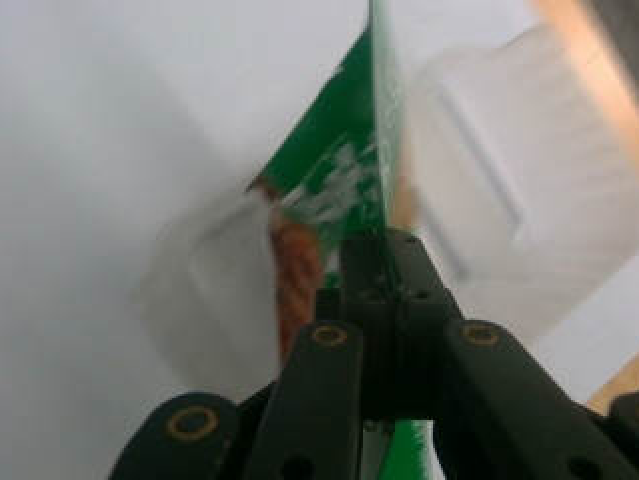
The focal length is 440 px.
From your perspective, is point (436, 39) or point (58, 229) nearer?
point (58, 229)

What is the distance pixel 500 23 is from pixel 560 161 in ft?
0.393

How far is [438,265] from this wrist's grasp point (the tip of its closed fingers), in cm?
19.7

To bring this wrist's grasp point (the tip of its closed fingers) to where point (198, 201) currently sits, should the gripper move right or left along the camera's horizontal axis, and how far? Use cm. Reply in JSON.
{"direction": "left", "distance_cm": 8.8}

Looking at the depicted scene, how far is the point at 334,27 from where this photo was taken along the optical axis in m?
0.287

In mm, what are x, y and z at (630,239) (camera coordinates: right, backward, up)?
(189, -254, 1)

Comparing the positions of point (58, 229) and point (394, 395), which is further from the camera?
point (58, 229)

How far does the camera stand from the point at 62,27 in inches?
10.22

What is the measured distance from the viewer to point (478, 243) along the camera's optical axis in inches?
11.84

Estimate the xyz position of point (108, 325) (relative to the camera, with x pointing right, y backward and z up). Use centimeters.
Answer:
(-12.5, -26.2, -5.0)

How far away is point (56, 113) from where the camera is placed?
259mm

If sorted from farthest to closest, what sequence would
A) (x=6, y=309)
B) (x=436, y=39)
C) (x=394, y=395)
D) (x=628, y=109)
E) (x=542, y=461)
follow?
(x=628, y=109)
(x=436, y=39)
(x=6, y=309)
(x=394, y=395)
(x=542, y=461)

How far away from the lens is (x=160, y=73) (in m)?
0.268

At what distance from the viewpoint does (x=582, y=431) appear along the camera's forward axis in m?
0.050

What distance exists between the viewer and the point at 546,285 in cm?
30.9

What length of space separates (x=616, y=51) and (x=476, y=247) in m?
1.074

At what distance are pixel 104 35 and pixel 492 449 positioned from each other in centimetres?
29.8

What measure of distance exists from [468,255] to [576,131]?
0.103 metres

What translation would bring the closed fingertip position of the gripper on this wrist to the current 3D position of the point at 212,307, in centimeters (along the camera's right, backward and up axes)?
(-8.0, -16.0, -3.5)

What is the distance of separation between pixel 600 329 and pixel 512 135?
16.5 centimetres

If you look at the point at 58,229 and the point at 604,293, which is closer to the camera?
the point at 58,229

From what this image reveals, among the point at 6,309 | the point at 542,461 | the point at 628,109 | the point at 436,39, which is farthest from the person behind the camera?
the point at 628,109

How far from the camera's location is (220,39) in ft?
0.901

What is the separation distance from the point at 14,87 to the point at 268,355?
0.216 metres

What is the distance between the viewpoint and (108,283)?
26.3 centimetres

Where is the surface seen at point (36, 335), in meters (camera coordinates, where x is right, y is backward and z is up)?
(-0.163, -0.256, -0.055)

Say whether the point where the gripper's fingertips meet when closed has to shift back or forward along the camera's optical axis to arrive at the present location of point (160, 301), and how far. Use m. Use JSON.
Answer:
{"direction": "forward", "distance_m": 0.155}
